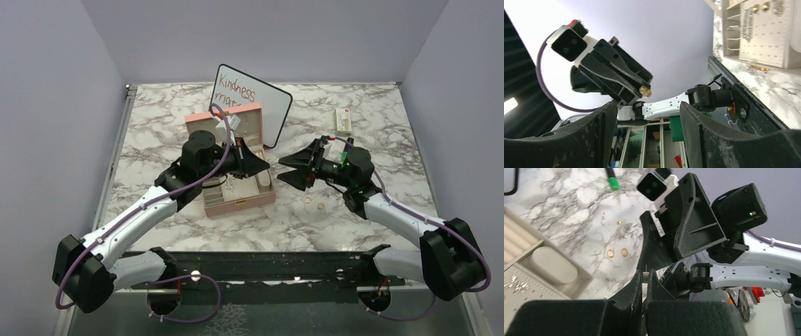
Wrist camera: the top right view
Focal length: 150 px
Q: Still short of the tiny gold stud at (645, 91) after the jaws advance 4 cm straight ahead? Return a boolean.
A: False
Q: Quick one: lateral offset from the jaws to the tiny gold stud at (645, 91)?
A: Left by 0.3 cm
